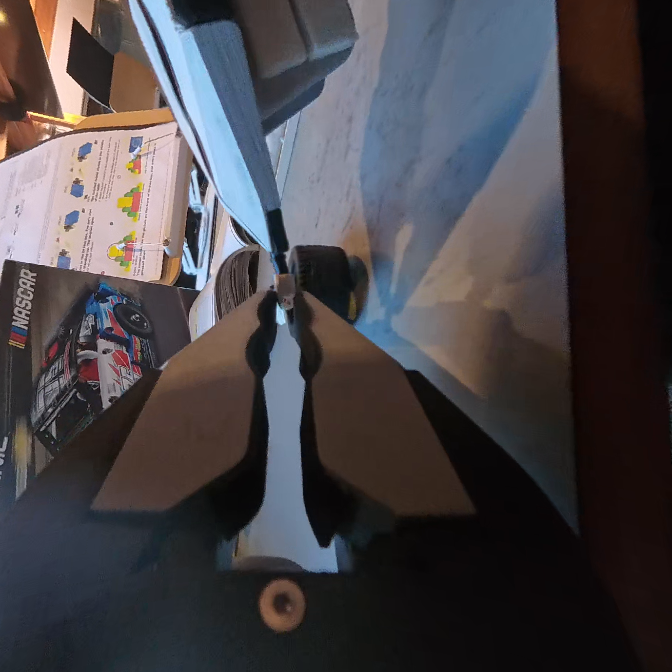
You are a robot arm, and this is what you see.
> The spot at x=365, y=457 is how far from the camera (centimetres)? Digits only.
7.5
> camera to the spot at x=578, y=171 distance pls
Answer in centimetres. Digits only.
10.0
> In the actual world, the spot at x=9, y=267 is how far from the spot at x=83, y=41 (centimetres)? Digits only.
189.2
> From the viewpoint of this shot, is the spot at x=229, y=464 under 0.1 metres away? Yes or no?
Yes.
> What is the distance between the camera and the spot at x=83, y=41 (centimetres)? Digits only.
162.7
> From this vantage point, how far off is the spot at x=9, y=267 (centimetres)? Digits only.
42.3
